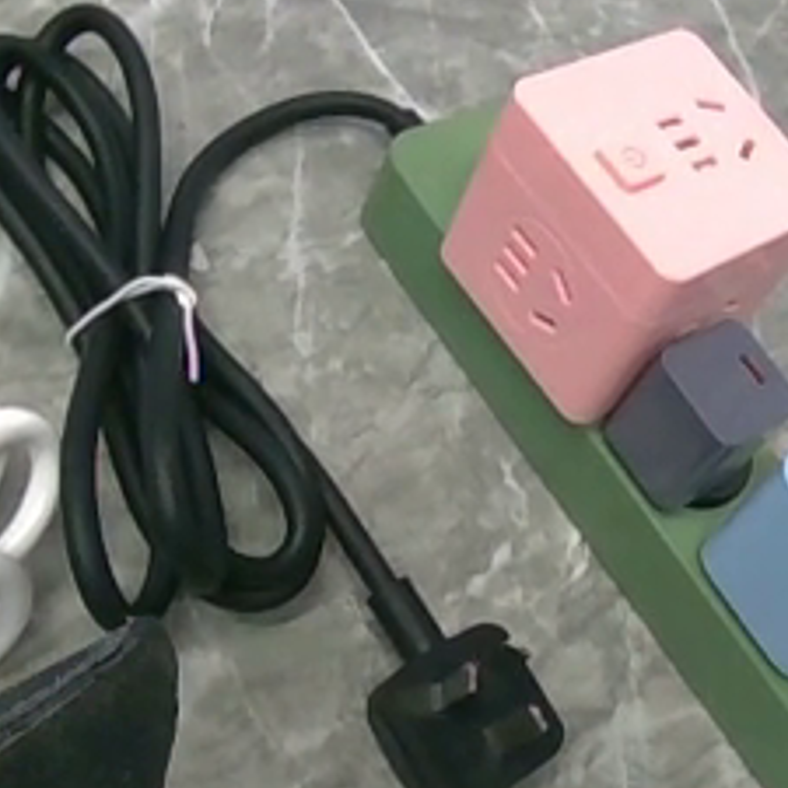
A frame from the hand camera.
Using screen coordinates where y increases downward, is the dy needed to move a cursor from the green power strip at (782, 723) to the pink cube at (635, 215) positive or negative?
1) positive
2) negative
2
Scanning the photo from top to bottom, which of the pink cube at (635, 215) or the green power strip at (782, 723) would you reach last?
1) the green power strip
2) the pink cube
1
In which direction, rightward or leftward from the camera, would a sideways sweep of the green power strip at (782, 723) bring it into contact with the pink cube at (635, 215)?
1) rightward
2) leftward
2
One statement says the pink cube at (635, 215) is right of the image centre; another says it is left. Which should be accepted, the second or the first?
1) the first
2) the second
1
